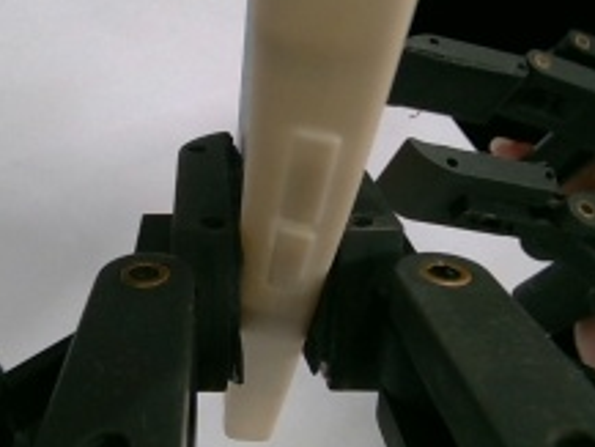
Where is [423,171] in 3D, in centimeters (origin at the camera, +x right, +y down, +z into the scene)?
(3.2, -1.4, 15.7)

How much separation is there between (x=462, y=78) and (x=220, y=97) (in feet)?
0.602

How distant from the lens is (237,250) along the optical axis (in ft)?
0.285

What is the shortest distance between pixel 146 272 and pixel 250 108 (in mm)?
27

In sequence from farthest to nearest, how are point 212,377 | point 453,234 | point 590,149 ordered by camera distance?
point 453,234 > point 590,149 > point 212,377

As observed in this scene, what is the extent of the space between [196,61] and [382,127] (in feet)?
0.527

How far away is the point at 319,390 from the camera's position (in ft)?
0.941

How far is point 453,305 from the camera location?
0.237 feet

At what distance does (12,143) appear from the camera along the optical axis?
0.231 meters

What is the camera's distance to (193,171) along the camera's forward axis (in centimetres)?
10.4

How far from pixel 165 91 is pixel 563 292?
206mm

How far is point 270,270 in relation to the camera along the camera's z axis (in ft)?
0.273

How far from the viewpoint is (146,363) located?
0.060 metres

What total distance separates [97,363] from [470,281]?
46 millimetres

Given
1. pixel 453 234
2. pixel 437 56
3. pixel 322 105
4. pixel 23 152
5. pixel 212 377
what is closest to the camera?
pixel 322 105

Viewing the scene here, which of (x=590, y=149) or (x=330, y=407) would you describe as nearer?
(x=590, y=149)

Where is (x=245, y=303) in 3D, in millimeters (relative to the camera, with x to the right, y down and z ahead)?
(-8, 12, 91)

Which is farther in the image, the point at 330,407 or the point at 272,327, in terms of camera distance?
the point at 330,407

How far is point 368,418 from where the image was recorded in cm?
30.1

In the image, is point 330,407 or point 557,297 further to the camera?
point 330,407

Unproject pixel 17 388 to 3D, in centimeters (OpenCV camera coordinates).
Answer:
(-3.2, 1.9, 6.5)

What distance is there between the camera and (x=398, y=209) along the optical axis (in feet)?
0.553

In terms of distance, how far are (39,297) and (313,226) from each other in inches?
6.69
